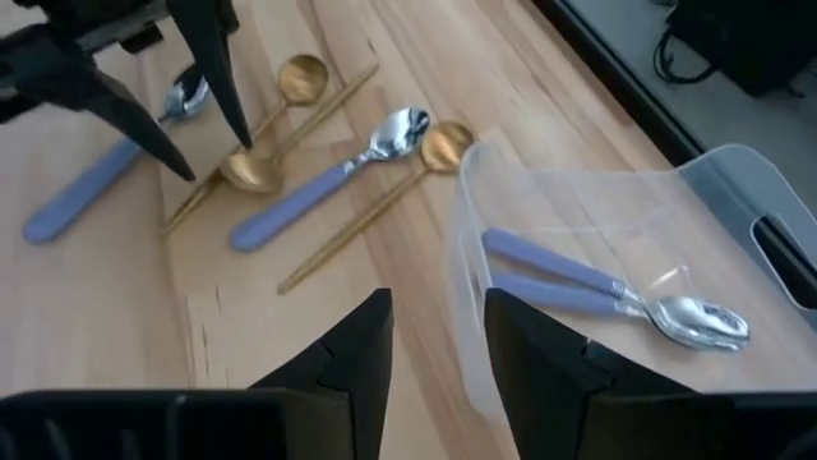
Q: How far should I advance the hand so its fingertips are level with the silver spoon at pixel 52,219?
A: Roughly 12.7 cm
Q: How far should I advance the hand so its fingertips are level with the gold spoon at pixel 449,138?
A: Roughly 21.0 cm
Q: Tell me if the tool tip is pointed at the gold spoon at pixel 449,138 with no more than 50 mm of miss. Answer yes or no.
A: Yes
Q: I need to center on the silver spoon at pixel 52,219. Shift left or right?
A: Left
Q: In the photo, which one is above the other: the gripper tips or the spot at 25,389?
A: The gripper tips
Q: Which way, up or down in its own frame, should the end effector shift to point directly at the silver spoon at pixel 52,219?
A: Down
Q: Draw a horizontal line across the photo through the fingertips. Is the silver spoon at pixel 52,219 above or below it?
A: Above
